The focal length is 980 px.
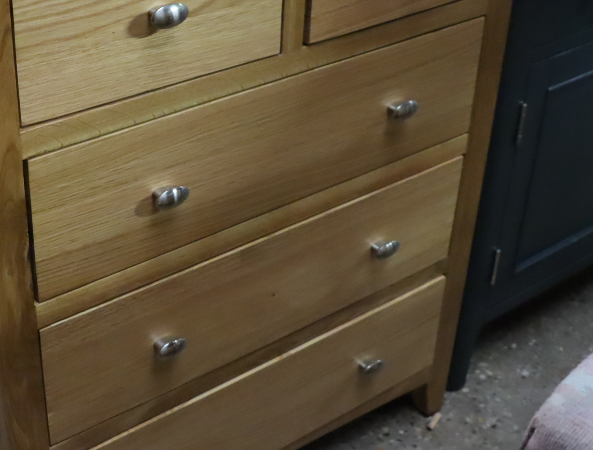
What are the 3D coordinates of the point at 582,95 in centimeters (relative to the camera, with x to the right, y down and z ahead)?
(48, -22, 168)

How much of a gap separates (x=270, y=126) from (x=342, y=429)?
0.73 meters

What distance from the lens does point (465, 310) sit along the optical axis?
5.69 feet

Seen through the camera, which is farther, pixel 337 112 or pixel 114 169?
pixel 337 112

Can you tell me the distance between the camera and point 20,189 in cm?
98

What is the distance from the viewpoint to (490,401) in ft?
5.95

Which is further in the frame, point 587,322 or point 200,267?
point 587,322

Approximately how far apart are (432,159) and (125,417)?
1.88 ft

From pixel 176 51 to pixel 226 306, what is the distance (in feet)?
1.26

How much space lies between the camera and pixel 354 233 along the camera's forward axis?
139 cm

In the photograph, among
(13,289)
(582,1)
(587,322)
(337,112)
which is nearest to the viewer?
(13,289)

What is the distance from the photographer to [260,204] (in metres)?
1.24

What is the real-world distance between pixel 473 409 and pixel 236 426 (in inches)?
21.7

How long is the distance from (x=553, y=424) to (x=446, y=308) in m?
0.78

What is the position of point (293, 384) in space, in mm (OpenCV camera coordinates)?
(-5, 234, 1460)

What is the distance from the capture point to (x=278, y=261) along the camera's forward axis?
1307 mm

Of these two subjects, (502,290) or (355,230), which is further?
(502,290)

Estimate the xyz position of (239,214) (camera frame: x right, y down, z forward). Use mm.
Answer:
(-71, -13, 1220)

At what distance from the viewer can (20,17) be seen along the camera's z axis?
90cm

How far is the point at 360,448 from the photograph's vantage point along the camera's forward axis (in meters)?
1.69

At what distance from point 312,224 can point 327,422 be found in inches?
15.9

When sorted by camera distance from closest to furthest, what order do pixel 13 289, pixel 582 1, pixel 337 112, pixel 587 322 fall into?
pixel 13 289, pixel 337 112, pixel 582 1, pixel 587 322

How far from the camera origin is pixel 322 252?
1364mm
